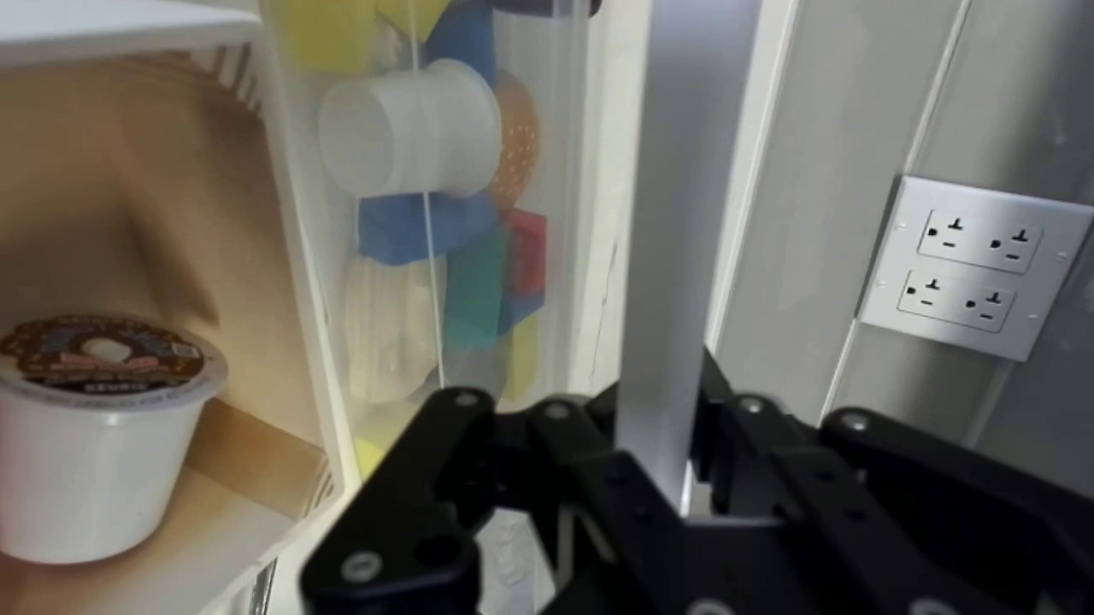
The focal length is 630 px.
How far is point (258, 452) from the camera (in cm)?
18.1
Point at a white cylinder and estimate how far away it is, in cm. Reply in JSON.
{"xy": [112, 378], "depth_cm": 14.0}
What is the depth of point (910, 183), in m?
0.435
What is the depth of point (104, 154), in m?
0.155
